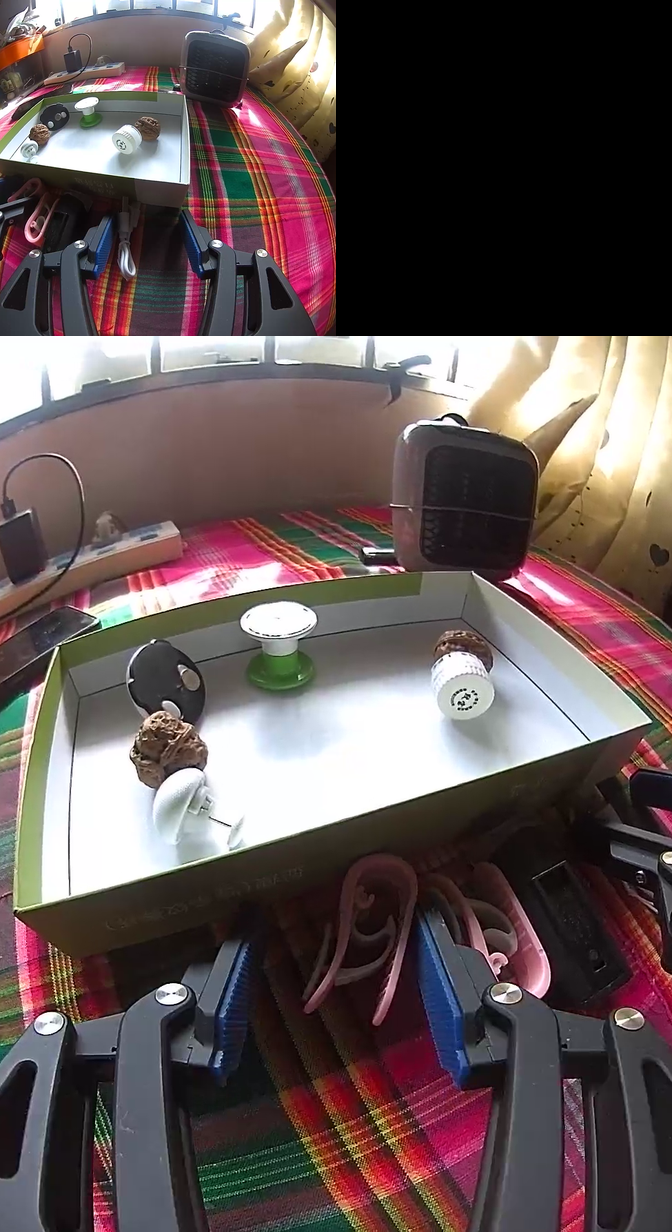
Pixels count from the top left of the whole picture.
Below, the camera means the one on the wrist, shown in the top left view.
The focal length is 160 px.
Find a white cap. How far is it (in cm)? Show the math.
Pixel: (127, 139)
Opposite edges: (118, 129), (136, 149)
Size in the image = √((136 − 118)² + (149 − 129)²) = 27 px
True size ≈ 2.7 cm
Distance = focal length × true size / size in the image = 160 × 2.7 / 27 = 16.0 cm
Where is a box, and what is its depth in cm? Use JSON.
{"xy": [101, 186], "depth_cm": 12.1}
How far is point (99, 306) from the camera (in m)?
0.081
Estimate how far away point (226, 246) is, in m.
0.073
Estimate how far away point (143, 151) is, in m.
0.174
